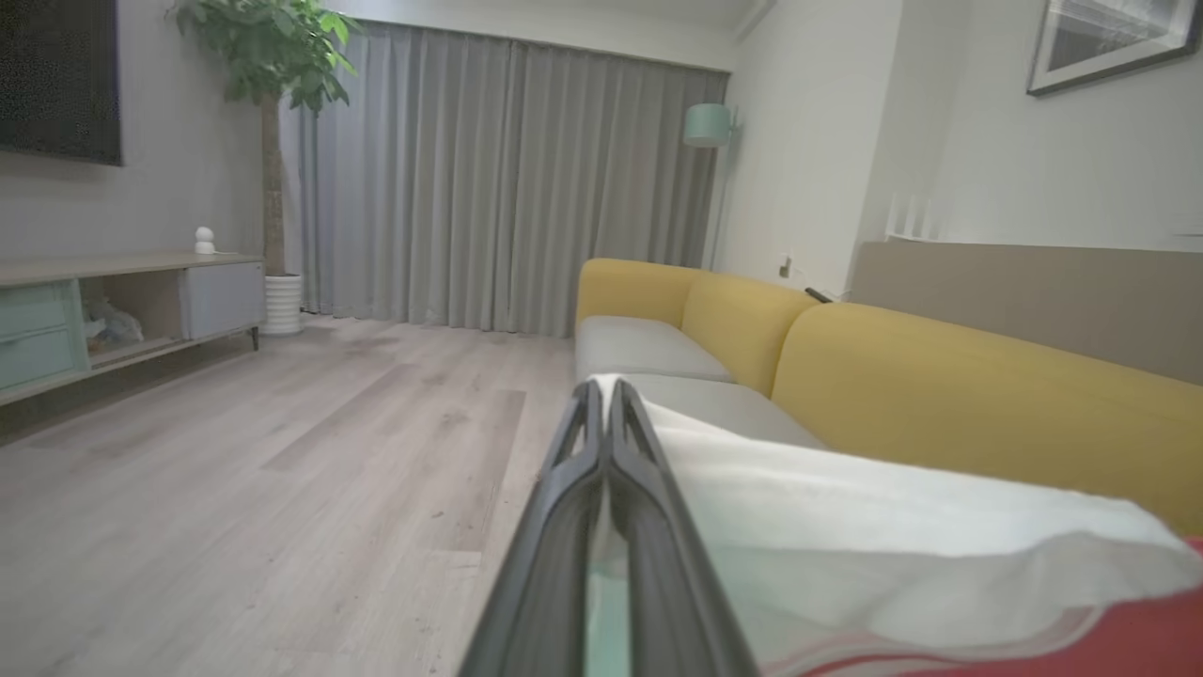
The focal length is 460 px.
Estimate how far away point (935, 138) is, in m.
1.597
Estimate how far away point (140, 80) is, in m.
1.869
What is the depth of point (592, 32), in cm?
310.8
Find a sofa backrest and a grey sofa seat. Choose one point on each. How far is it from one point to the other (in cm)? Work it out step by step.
Sofa backrest: pixel (916, 391), depth ≈ 94.1 cm
Grey sofa seat: pixel (725, 405), depth ≈ 128.9 cm
Offset across the image ≈ 31.6 cm
Depth offset = 128.9 - 94.1 = 34.8 cm
Total distance = sqrt(offset across the image^2 + depth offset^2) = sqrt(31.6^2 + 34.8^2) = 47.0 cm
